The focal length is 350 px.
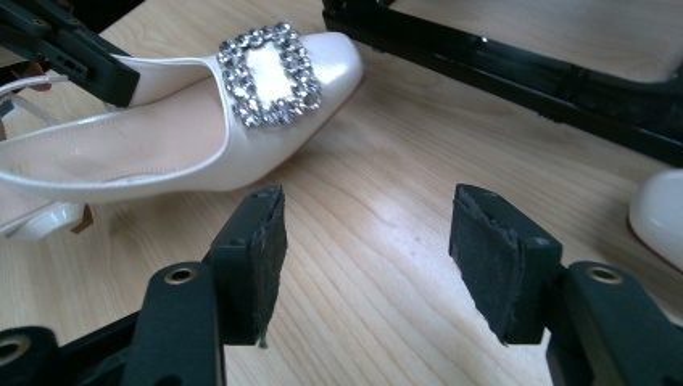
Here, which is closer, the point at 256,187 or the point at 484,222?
the point at 484,222

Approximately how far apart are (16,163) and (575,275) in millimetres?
244

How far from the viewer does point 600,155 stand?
16.8 centimetres

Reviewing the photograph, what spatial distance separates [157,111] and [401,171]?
0.14 meters

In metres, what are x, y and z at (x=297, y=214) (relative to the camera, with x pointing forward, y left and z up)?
(0.203, 0.025, -0.012)

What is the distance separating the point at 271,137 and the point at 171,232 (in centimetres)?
10.5

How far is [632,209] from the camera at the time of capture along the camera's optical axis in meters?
0.13

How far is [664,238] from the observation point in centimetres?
12.1

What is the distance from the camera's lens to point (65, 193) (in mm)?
170

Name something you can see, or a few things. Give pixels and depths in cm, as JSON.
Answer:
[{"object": "rhinestone buckle", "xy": [269, 74], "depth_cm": 16.5}]

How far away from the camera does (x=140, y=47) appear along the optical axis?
38.0 centimetres

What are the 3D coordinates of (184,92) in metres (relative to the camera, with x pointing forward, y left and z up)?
(0.195, 0.087, 0.057)

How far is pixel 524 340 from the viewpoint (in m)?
0.08

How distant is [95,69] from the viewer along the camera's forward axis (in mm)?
177

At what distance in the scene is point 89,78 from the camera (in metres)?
0.18

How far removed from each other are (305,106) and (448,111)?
9.2cm

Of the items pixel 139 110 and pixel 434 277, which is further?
pixel 139 110

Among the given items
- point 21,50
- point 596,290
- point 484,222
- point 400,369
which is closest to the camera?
point 596,290
